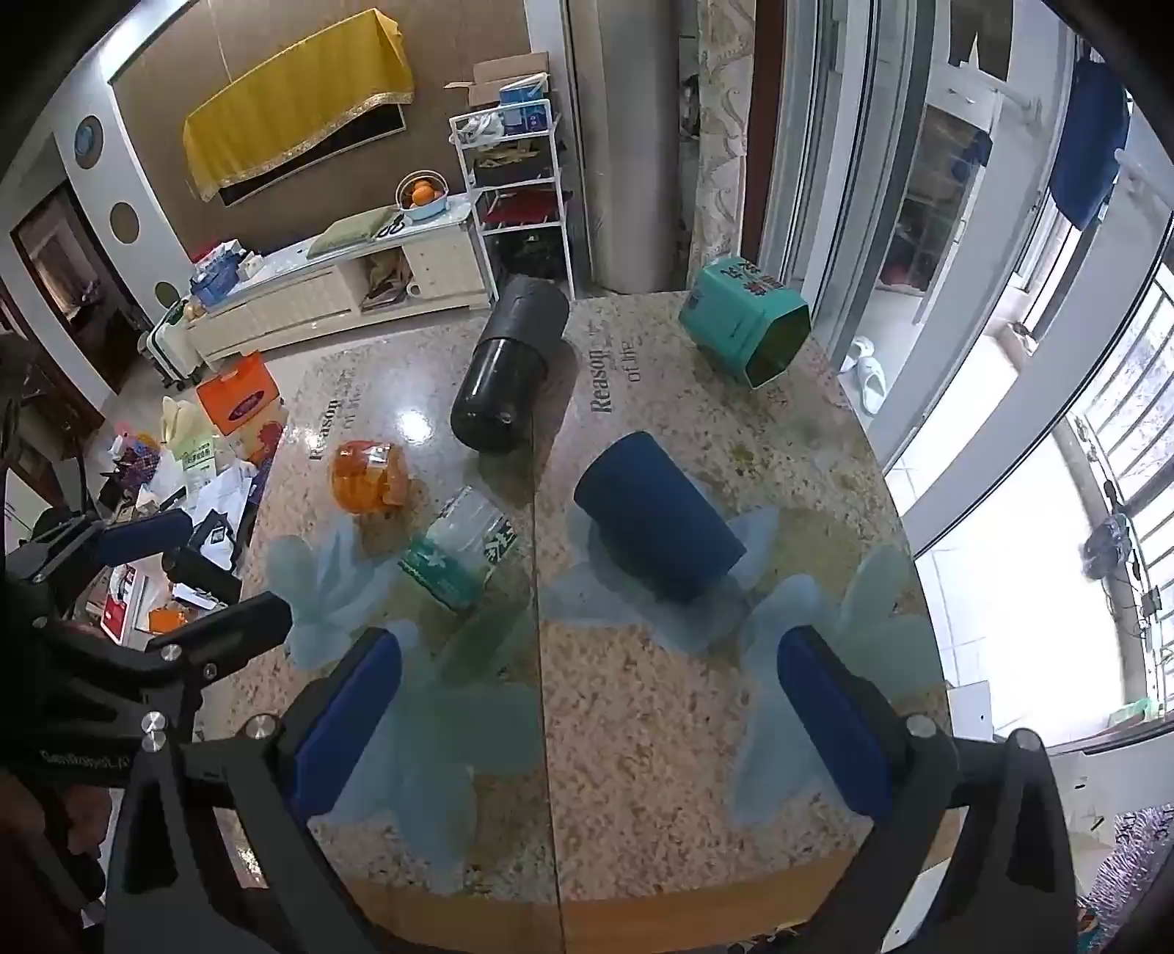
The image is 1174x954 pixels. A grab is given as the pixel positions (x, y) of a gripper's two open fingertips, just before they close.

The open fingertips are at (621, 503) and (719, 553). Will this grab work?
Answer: No

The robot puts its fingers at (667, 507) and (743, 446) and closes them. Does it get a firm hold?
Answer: No

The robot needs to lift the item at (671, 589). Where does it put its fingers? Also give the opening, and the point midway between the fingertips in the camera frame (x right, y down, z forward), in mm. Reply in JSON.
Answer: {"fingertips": [[619, 558], [706, 490]], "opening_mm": 84, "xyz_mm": [52, 16, 317]}

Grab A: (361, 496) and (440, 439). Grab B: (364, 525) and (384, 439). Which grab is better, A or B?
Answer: B

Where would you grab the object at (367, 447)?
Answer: [[333, 509], [407, 448]]

